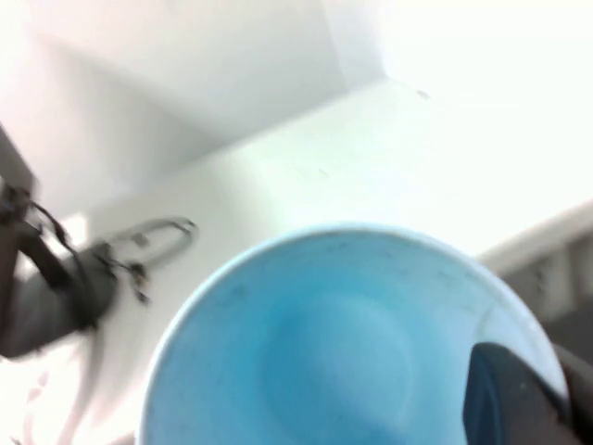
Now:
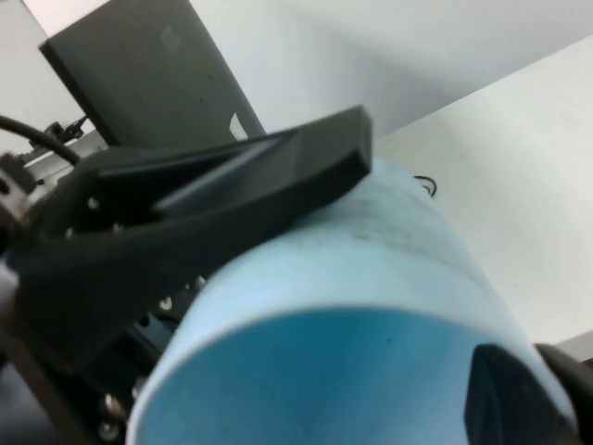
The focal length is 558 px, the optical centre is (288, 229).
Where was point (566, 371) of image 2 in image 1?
on the gripper
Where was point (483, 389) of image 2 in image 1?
on the gripper
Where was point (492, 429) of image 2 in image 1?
on the gripper
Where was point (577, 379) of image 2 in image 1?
on the gripper
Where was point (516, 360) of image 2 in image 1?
on the gripper
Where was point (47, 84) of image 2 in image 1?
out of view
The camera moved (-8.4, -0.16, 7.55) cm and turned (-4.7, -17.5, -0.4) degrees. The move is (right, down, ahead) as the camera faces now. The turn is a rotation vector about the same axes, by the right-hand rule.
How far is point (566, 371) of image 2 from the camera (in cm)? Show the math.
In image 1: it moves with the camera, so can't triangulate
Depth ≈ 9.9 cm
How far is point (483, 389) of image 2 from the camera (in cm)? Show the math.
In image 1: it moves with the camera, so can't triangulate
Depth ≈ 10.7 cm
